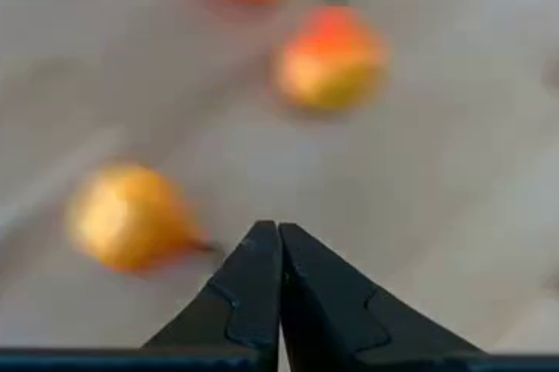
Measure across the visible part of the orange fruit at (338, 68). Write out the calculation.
Physical span ≈ 3.1 cm
Edges: (296, 34), (370, 94)
Span in the image = √((370 - 296)² + (94 - 34)²) = 95 px
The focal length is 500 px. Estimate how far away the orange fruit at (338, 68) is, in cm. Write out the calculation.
Distance from the camera = focal length · physical span / span in the image = 500 · 3.1 / 95 = 16.3 cm
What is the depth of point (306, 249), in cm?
8.9
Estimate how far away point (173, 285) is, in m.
0.160
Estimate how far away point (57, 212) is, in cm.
15.8
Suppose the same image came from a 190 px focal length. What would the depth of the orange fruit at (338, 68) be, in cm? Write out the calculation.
Distance from the camera = focal length · physical span / span in the image = 190 · 3.1 / 95 = 6.2 cm
